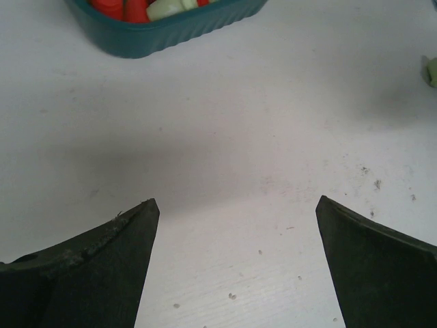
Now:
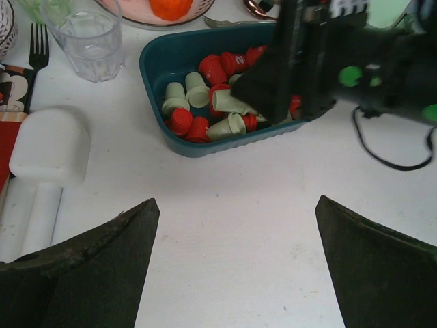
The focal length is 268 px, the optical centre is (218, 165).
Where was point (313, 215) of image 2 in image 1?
[282, 141]
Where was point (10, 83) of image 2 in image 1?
out of view
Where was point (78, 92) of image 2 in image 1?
out of view
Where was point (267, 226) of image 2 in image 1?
[229, 160]
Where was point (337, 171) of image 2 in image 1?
[304, 87]
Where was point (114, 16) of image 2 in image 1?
out of view
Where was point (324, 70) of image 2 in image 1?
out of view
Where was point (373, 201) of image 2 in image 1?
[343, 119]
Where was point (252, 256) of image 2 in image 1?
[215, 199]
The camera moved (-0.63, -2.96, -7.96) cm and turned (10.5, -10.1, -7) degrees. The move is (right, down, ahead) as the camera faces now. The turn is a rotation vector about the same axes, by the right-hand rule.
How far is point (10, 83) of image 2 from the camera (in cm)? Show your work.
In image 1: out of view, so can't triangulate
Depth by eye ~ 32.6 cm
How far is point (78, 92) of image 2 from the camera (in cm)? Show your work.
In image 1: out of view, so can't triangulate
Depth by eye ~ 35.8 cm
